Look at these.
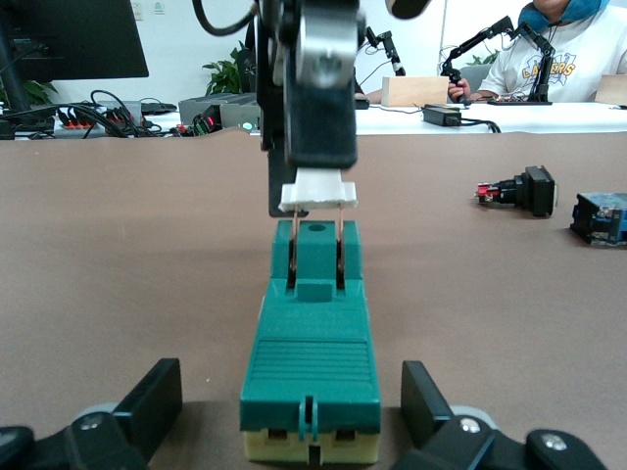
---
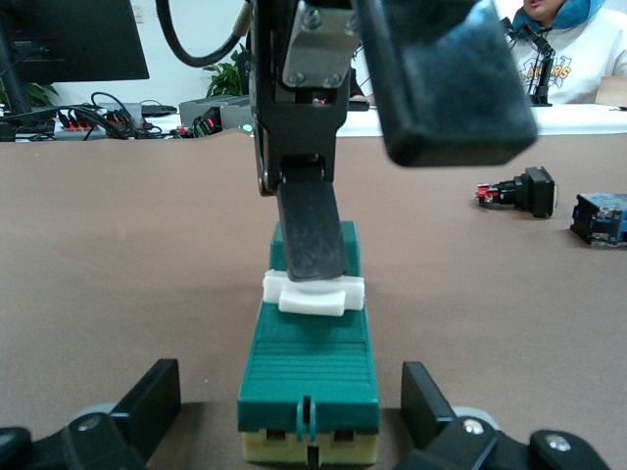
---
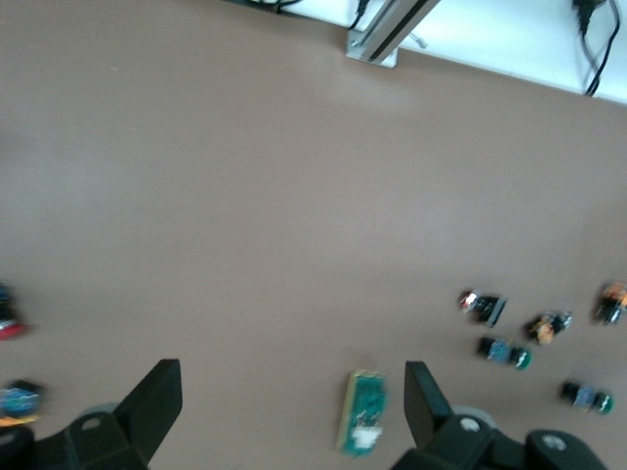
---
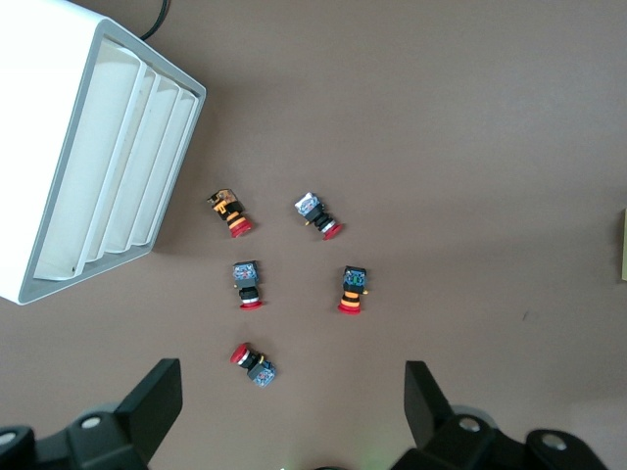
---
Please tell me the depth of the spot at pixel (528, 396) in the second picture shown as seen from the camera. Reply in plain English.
The depth at the spot at pixel (528, 396) in the second picture shown is 15.1cm.
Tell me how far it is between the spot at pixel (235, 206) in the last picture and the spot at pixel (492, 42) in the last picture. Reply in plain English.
A string stretched from the spot at pixel (235, 206) in the last picture to the spot at pixel (492, 42) in the last picture would measure 47.3cm.
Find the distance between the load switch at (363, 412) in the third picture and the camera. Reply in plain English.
In camera coordinates, the load switch at (363, 412) in the third picture has a depth of 56.5cm.
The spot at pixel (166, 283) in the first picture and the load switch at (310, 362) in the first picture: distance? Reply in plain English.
The Euclidean distance from the spot at pixel (166, 283) in the first picture to the load switch at (310, 362) in the first picture measures 14.0cm.
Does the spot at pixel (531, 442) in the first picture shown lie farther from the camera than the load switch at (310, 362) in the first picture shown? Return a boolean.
False
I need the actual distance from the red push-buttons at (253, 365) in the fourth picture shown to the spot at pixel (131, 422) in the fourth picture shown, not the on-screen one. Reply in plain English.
The red push-buttons at (253, 365) in the fourth picture shown and the spot at pixel (131, 422) in the fourth picture shown are 57.3cm apart.
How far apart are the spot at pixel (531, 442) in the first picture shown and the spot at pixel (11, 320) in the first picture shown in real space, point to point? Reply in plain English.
Measured in 3D, the distance from the spot at pixel (531, 442) in the first picture shown to the spot at pixel (11, 320) in the first picture shown is 24.0cm.
